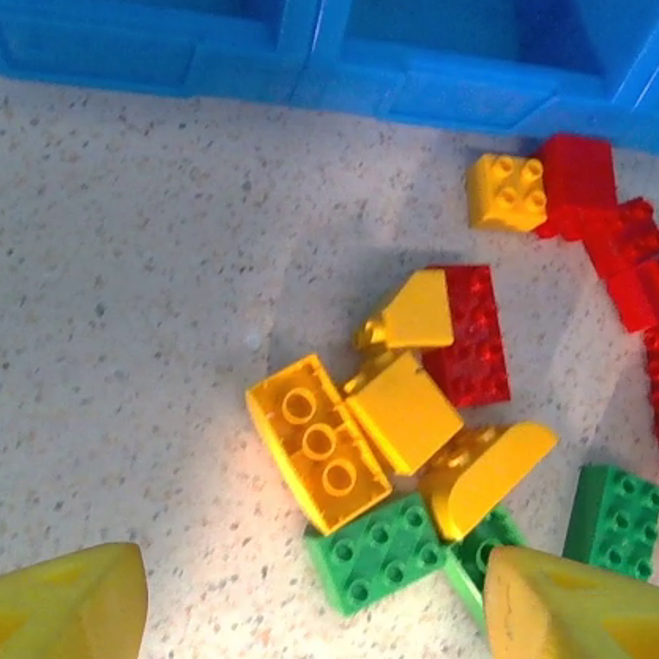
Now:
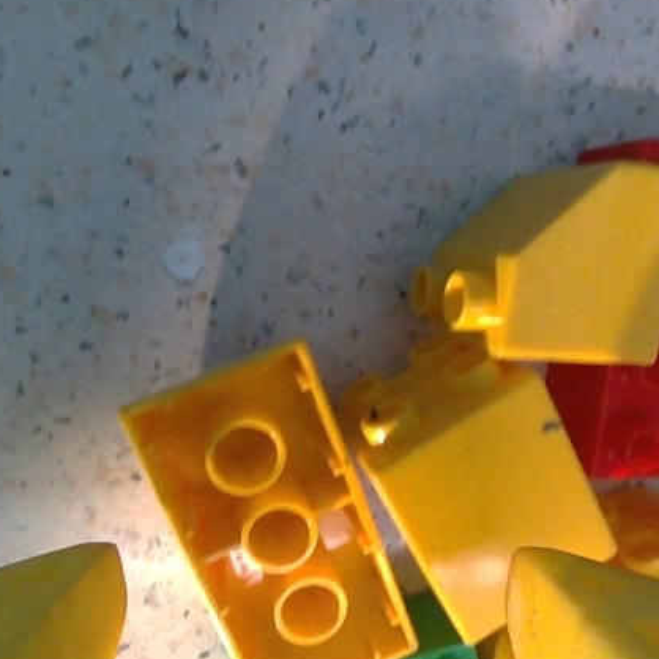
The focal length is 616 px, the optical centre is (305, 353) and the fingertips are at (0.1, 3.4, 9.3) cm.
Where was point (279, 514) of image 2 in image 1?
[316, 432]
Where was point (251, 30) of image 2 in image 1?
[267, 250]
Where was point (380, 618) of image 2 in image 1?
[371, 479]
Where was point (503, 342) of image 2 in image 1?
[391, 341]
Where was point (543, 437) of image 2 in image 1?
[416, 375]
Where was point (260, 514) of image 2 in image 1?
[308, 432]
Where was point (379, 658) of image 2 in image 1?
[374, 498]
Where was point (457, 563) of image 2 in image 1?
[397, 434]
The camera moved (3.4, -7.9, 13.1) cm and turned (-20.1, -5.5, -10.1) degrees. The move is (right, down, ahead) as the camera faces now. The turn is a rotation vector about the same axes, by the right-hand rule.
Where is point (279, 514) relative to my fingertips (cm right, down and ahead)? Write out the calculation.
Match in image 1: (316, 432)
Lens distortion: small
Without the rotation = (316, 432) rotated by (20.1, 5.5, 10.1) degrees = (382, 220)
Disparity in y = 220 - 514 = -294 px
Pixels from centre = 220 - 353 = -133 px
Depth = (focal length * move down - pixels from centre * move ahead) / disparity = (616 * (-7.9) - (-133) * 13.1) / (-294) = (-4866.4 - (-1742.3)) / (-294) = -3124.1 / (-294) = 10.6 cm
Right of the camera = (x - centre x) * depth / focal length = (279 - 305) * 10.6 / 616 = -0.4 cm
Down from the camera = (y - centre y) * depth / focal length = (514 - 353) * 10.6 / 616 = 2.8 cm
Offset = (right, down, depth) - fingertips = (-0.4, 2.8, 10.6) - (0.1, 3.4, 9.3) = (-0.5, -0.6, 1.3) cm
Would the fingertips close on that exact spot? maybe
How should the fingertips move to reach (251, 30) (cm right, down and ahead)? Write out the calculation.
Match in image 1: (267, 250)
Lens distortion: small
Without the rotation = (267, 250) rotated by (20.1, 5.5, 10.1) degrees = (368, 4)
Disparity in x = 368 - 251 = 117 px
Pixels from centre = 368 - 305 = 63 px
Depth = (focal length * move right - pixels from centre * move ahead) / disparity = (616 * 3.4 - 63 * 13.1) / 117 = (2094.4 - 825.3) / 117 = 1269.1 / 117 = 10.8 cm
Right of the camera = (x - centre x) * depth / focal length = (251 - 305) * 10.8 / 616 = -0.9 cm
Down from the camera = (y - centre y) * depth / focal length = (30 - 353) * 10.8 / 616 = -5.7 cm
Offset = (right, down, depth) - fingertips = (-0.9, -5.7, 10.8) - (0.1, 3.4, 9.3) = (-1.0, -9.1, 1.5) cm
Would the fingertips close on that exact spot? no
